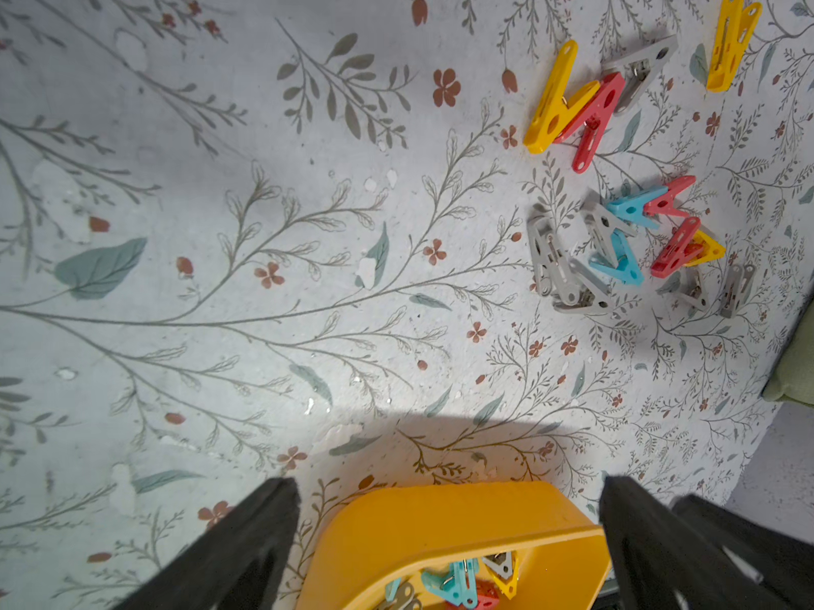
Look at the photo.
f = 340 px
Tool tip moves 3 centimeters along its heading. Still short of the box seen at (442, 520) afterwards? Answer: yes
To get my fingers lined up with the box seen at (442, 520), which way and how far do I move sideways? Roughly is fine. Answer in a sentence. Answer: I'd say 1 centimeter to the left.
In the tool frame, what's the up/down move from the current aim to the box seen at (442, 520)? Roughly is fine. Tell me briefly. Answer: About 12 centimeters down.
